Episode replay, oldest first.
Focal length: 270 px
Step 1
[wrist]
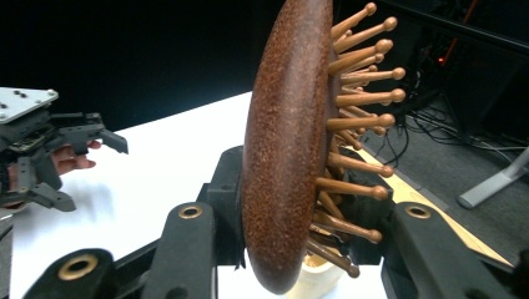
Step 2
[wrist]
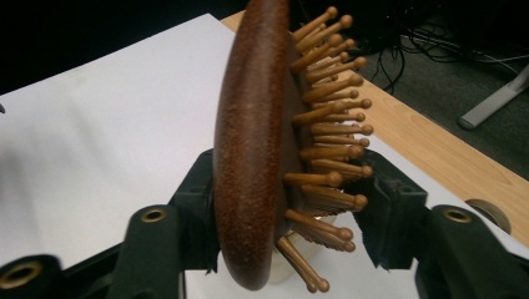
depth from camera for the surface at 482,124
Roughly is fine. 122 cm
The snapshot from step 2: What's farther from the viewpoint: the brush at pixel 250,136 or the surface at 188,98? the surface at 188,98
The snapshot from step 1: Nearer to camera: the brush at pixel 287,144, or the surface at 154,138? the brush at pixel 287,144
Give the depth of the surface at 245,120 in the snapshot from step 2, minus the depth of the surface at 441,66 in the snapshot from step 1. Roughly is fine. -168 cm
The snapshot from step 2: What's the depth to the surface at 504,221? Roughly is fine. 29 cm
